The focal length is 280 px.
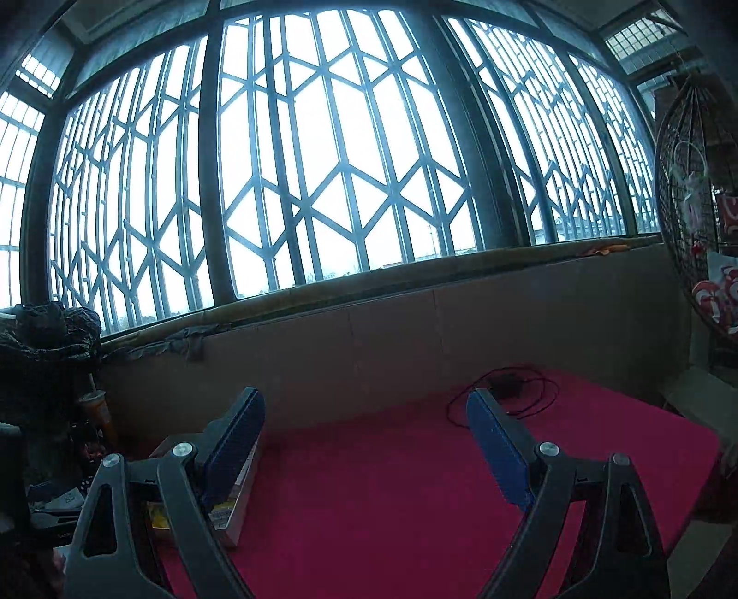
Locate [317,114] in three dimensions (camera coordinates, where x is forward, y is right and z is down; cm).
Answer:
(76.5, -15.8, -65.4)

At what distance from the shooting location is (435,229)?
2.843 ft

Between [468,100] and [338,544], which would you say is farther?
[468,100]

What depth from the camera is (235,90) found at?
2.263 ft

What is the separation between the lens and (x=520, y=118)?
84.1 centimetres

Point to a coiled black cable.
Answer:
(512, 392)

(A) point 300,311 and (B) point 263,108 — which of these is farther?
(B) point 263,108

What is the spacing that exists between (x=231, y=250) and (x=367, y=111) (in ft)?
2.105

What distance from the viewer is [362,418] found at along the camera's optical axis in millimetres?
614

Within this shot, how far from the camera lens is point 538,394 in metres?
0.500

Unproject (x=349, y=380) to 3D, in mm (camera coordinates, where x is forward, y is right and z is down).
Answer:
(623, -34, 150)

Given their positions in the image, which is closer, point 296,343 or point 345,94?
point 296,343

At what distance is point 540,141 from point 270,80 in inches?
43.72

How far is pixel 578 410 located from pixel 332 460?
466 mm

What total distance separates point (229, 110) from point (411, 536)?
1168 millimetres

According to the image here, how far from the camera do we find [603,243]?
0.770 metres

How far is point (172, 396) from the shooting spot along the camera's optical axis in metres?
0.562

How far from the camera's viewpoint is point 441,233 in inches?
34.23
